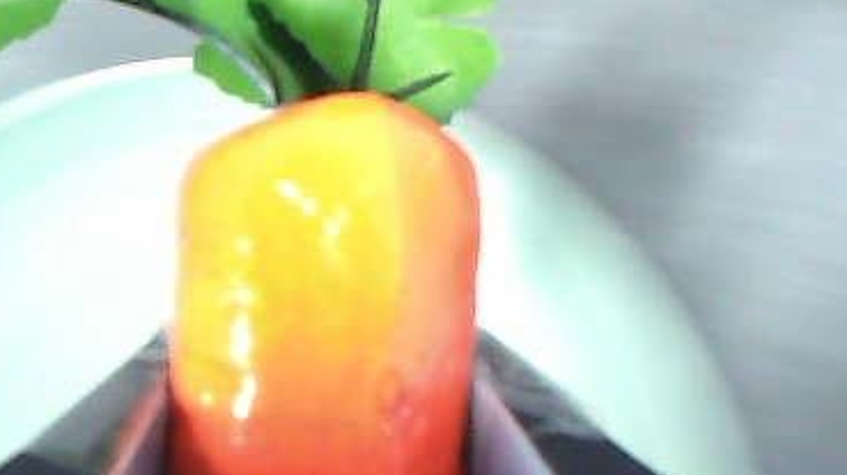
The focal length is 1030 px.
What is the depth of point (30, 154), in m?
0.264
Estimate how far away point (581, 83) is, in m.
0.250
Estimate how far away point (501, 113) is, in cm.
25.0
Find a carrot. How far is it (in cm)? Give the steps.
Location: (327, 297)
Opposite edges: (172, 397), (464, 409)
Size in the image = √((464 - 172)² + (409 - 397)²) = 292 px
Physical size ≈ 3.1 cm
Depth = focal length · physical size / size in the image = 1030 · 3.1 / 292 = 10.9 cm
